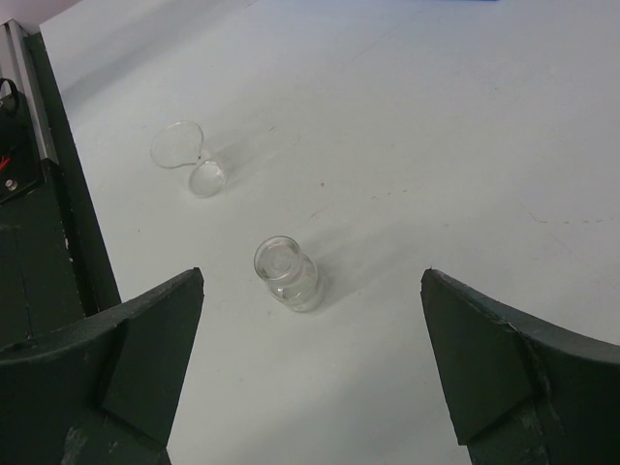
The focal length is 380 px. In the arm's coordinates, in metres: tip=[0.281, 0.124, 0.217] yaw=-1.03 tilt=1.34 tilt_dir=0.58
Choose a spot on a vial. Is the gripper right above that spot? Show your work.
Vial: pixel (289, 273)
Going straight down, the gripper lands at: (353, 354)
Offset right in the picture: about -0.039 m
Offset up in the picture: about 0.046 m
Picture right, in the arm's axes = (cos(yaw), sin(yaw)) = (cos(-1.03), sin(-1.03)) = (0.515, -0.857)
Picture up, in the arm's axes = (-sin(yaw), cos(yaw)) = (0.857, 0.515)
Move = offset right * picture right + offset up * picture up = -0.039 * (0.515, -0.857) + 0.046 * (0.857, 0.515) = (0.019, 0.057) m
Goal = tip + move = (0.281, 0.124) + (0.019, 0.057) = (0.300, 0.181) m
Length of the move = sqrt(0.019^2 + 0.057^2) = 0.060 m
Lined up (within 0.02 m)? 0.060 >= 0.02, so no
